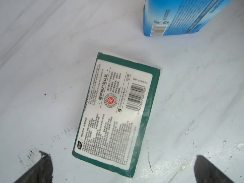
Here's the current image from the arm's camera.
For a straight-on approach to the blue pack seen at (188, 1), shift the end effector six centimetres right and nine centimetres up.
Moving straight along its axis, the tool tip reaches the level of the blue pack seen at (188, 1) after nine centimetres.
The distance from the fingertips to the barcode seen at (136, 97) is ten centimetres.
